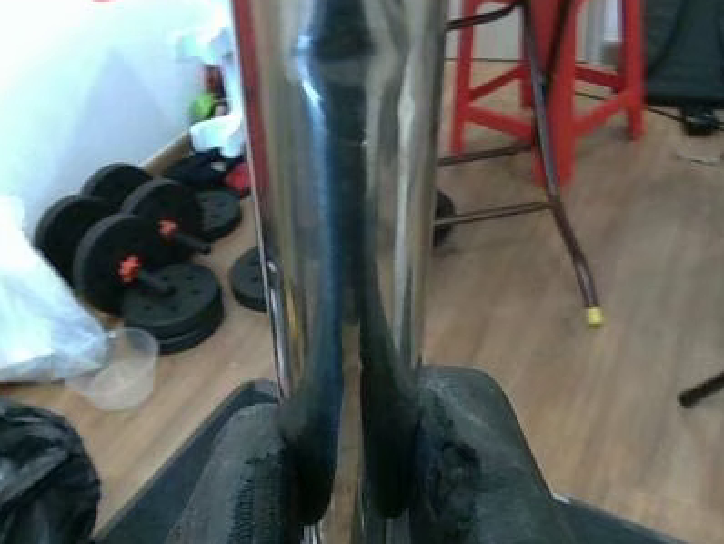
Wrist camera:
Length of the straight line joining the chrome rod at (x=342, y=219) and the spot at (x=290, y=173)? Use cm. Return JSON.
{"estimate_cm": 0.7}

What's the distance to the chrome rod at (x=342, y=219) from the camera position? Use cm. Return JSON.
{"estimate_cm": 7.0}

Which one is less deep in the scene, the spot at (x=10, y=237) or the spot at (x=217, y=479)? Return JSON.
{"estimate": "spot at (x=217, y=479)"}

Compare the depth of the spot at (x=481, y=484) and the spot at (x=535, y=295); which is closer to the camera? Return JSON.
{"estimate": "spot at (x=481, y=484)"}

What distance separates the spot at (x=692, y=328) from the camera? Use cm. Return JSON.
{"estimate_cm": 118.2}

